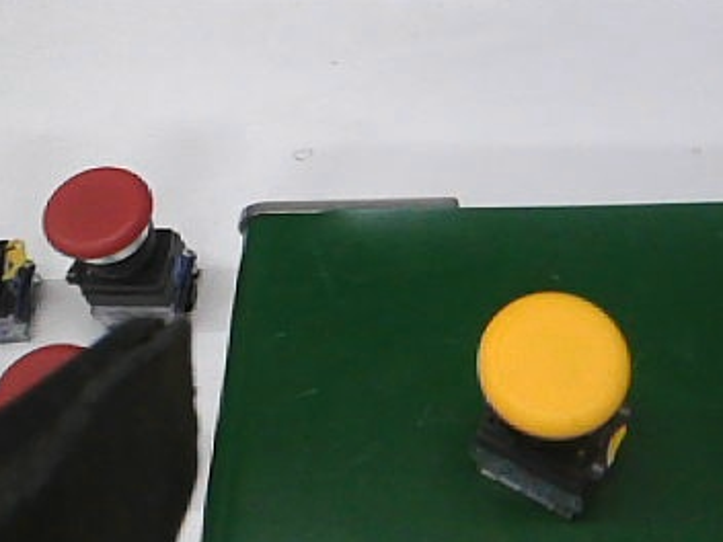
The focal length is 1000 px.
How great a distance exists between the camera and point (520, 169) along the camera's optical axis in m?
0.445

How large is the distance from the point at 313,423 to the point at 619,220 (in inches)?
4.93

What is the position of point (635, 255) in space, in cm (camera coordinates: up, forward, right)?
(0.5, 34.3, 9.5)

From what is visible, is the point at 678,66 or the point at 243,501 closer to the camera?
the point at 243,501

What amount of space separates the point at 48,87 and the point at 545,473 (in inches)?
12.65

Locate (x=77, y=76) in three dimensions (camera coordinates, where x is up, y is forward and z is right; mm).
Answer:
(94, 499, -137)

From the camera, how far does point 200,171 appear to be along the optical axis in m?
0.464

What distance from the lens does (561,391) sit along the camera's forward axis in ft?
0.891

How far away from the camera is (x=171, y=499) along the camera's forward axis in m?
0.108

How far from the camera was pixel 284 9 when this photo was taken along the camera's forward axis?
0.507 metres

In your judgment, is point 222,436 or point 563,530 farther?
point 222,436

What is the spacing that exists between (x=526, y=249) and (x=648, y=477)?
8.6 cm

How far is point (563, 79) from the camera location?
0.467 meters

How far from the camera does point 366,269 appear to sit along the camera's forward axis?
1.164ft

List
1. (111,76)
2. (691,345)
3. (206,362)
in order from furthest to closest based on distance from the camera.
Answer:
1. (111,76)
2. (206,362)
3. (691,345)

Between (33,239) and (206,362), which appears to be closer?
(206,362)

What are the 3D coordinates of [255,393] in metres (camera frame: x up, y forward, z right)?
(-0.039, 0.340, -0.033)

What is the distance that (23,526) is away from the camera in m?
0.082

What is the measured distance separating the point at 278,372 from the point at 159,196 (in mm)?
150

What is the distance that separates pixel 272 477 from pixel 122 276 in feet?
0.350

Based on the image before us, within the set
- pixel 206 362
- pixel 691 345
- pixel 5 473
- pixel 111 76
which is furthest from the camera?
pixel 111 76

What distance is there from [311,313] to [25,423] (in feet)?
0.864

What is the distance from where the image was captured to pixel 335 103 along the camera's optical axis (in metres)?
0.475
